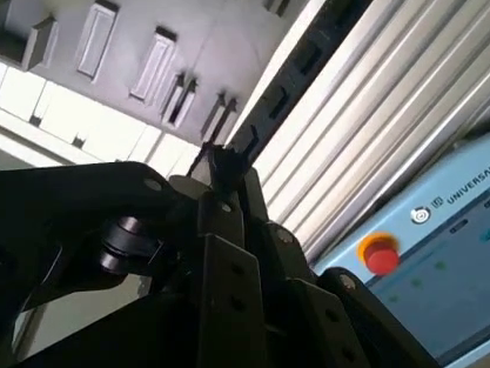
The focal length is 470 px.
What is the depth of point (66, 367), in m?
0.065
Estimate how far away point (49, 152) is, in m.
0.409
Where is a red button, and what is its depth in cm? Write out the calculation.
Position in the image: (381, 255)
Endpoints: (375, 241), (387, 273)
Apparent size = √((387 − 375)² + (273 − 241)²) = 34 px
Physical size ≈ 3.0 cm
Depth = focal length × physical size / apparent size = 470 × 3.0 / 34 = 41.5 cm
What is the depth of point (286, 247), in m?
0.121
